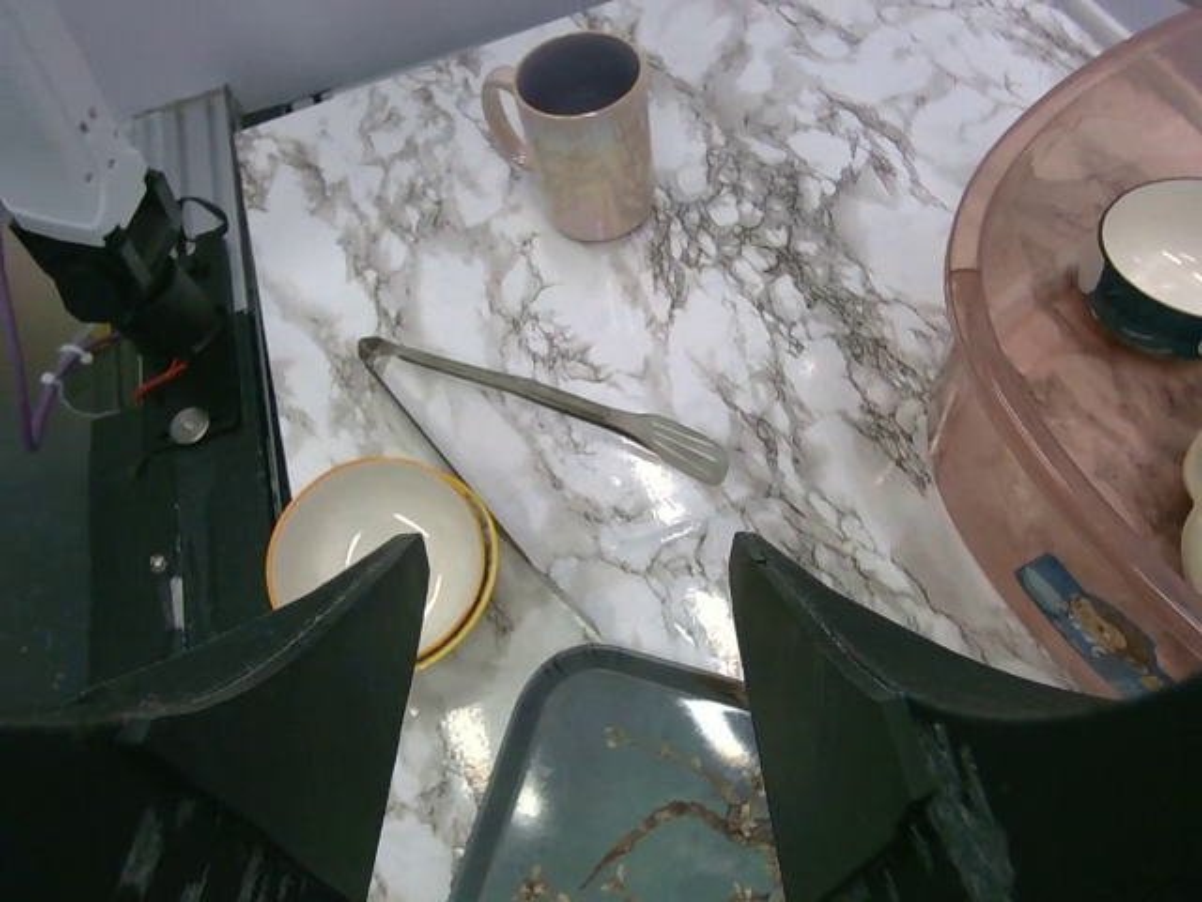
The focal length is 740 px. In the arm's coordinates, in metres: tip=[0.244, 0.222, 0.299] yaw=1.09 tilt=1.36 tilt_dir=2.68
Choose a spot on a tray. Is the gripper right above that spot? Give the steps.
Tray: pixel (628, 784)
Going straight down, the gripper lands at: (650, 734)
Error right in the picture ≈ -0.012 m
Error up in the picture ≈ -0.024 m
Picture right, in the arm's axes = (cos(yaw), sin(yaw)) = (cos(1.09), sin(1.09)) = (0.462, 0.887)
Picture up, in the arm's axes = (-sin(yaw), cos(yaw)) = (-0.887, 0.462)
Move = error right × picture right + error up × picture up = -0.012 × (0.462, 0.887) + (-0.024) × (-0.887, 0.462) = (0.016, -0.022) m
Goal = tip + move = (0.244, 0.222) + (0.016, -0.022) = (0.260, 0.200) m
Distance to move = √(0.016² + (-0.022)²) = 0.027 m
Lined up (within 0.02 m)? 0.027 ≥ 0.02, so no
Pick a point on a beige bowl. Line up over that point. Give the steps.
Beige bowl: pixel (365, 502)
Going straight down, the gripper lands at: (650, 734)
Error right in the picture ≈ -0.147 m
Error up in the picture ≈ 0.115 m
Picture right, in the arm's axes = (cos(yaw), sin(yaw)) = (cos(1.09), sin(1.09)) = (0.462, 0.887)
Picture up, in the arm's axes = (-sin(yaw), cos(yaw)) = (-0.887, 0.462)
Move = error right × picture right + error up × picture up = -0.147 × (0.462, 0.887) + 0.115 × (-0.887, 0.462) = (-0.170, -0.077) m
Goal = tip + move = (0.244, 0.222) + (-0.170, -0.077) = (0.074, 0.145) m
Distance to move = √((-0.170)² + (-0.077)²) = 0.187 m
Lined up before moving (within 0.02 m)? 0.187 ≥ 0.02, so no
